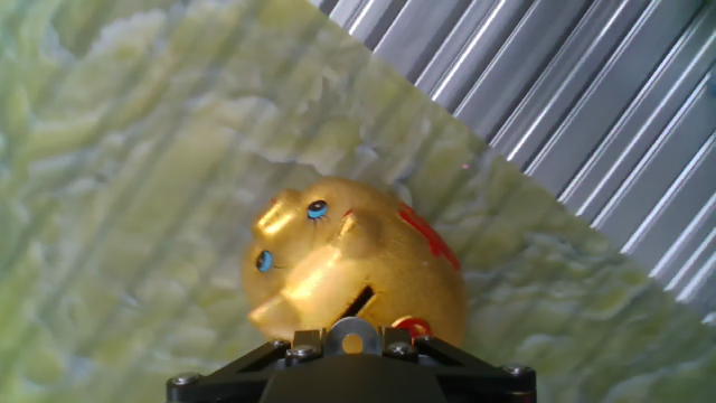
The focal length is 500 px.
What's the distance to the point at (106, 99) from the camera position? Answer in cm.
approximately 32.7cm
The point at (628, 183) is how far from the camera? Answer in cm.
approximately 41.0cm
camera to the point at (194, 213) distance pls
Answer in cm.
approximately 36.1cm
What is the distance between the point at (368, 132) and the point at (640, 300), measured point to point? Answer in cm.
approximately 29.4cm
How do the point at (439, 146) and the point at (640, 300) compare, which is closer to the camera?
the point at (439, 146)
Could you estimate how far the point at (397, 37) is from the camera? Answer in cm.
approximately 34.3cm
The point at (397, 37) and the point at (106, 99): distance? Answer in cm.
approximately 19.4cm
